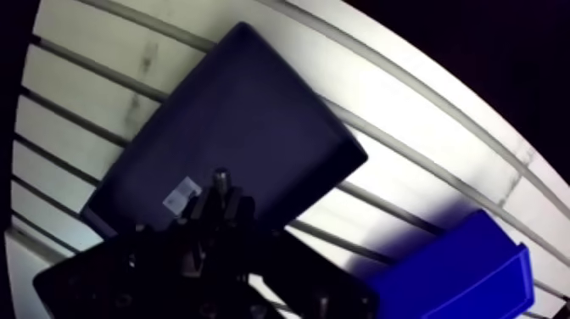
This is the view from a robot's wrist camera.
Operator: what depth is the surface at [248, 53] at
Robot: 21.5 cm.
Operator: How far from the camera would you say the surface at [16, 226] is?
Robot: 28.3 cm.
Operator: Which one is deeper in the image, the surface at [231, 22] or the surface at [287, 176]?
Robot: The surface at [287, 176].
